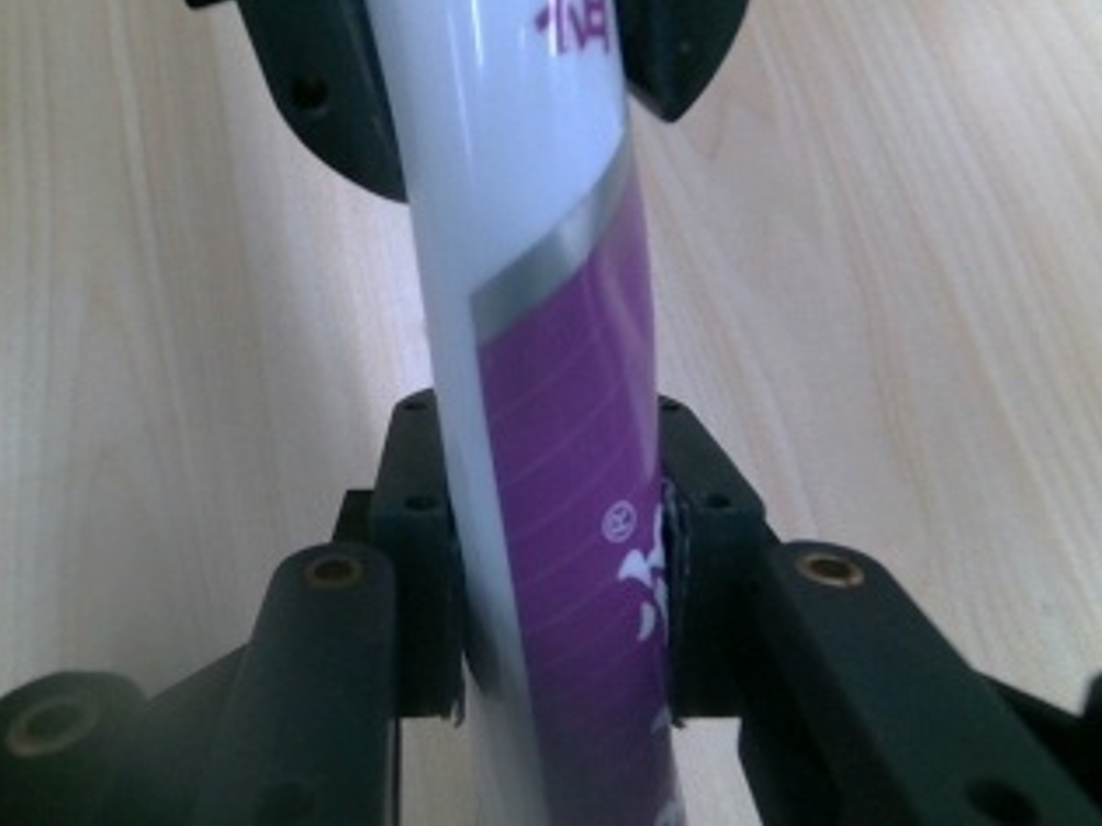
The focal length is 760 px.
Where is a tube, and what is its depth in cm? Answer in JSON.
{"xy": [502, 68], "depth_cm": 5.3}
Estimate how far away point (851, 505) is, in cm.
18.5
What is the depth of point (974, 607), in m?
0.180
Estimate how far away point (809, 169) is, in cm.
21.5
